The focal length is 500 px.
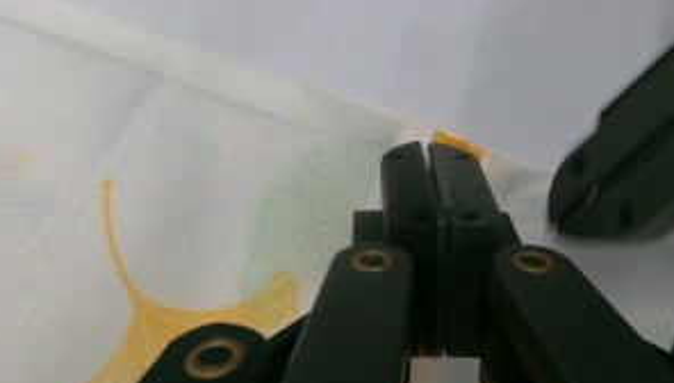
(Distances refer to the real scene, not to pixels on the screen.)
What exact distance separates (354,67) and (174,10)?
52mm

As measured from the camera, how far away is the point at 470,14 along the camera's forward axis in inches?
5.44

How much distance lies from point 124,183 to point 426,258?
0.078 metres

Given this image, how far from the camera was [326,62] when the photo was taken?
0.431ft

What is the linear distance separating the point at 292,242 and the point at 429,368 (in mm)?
39

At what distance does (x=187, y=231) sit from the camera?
4.43 inches

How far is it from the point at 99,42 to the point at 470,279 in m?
0.116

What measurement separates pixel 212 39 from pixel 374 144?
5.3cm

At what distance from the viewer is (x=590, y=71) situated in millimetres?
129

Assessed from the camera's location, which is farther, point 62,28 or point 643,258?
point 62,28

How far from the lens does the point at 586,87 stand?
0.127m

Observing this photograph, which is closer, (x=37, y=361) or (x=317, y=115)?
(x=37, y=361)

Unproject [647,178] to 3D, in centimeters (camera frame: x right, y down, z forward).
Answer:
(5.0, -0.2, 7.5)

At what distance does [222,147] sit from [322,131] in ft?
0.079

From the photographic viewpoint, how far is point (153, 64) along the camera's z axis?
13.2 centimetres

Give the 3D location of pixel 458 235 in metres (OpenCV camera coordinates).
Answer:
(0.017, 0.006, 0.066)

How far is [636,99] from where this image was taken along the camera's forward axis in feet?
0.254

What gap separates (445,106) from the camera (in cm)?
12.5

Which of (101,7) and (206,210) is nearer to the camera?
(206,210)

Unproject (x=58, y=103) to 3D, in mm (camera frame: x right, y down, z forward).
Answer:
(-67, -21, 127)

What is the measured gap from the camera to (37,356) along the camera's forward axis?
102 millimetres
